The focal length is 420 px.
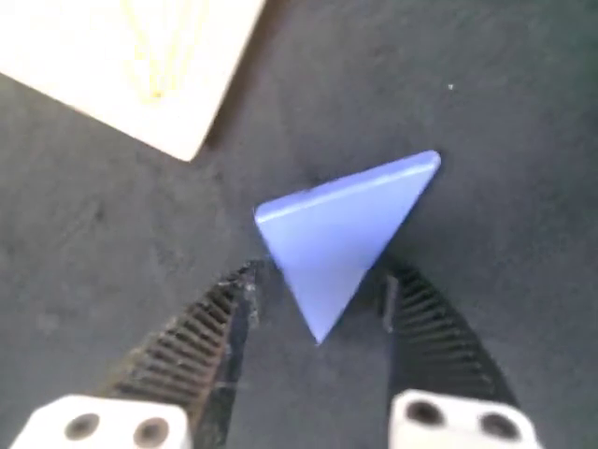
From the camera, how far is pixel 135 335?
0.463ft

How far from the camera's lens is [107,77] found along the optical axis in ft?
0.32

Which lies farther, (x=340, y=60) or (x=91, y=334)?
(x=91, y=334)

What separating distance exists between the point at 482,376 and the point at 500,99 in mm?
61

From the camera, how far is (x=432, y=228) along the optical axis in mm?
116

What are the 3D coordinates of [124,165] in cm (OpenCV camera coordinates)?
(-4.4, -1.4, 11.2)

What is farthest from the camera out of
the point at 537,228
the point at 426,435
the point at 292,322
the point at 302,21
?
the point at 292,322

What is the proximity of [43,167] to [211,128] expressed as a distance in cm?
4.8

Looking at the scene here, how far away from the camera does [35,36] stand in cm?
9.4

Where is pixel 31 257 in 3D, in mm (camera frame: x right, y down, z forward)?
(-79, 12, 128)

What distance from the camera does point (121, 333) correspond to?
5.56 inches

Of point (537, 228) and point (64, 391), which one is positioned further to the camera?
point (64, 391)

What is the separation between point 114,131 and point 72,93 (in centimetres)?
1.3

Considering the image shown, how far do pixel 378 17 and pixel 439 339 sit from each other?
0.07 metres

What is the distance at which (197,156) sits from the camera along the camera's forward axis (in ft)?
0.36

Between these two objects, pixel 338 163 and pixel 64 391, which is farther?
pixel 64 391

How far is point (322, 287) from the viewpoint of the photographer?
121mm

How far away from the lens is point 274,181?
0.366 feet

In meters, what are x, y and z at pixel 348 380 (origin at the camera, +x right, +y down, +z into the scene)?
(0.019, 0.056, 0.146)

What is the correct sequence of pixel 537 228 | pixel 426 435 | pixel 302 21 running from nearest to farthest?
pixel 426 435 < pixel 302 21 < pixel 537 228

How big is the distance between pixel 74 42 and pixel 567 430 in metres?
0.20

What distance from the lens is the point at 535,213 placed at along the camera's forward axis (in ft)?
0.37

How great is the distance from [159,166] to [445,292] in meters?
0.09
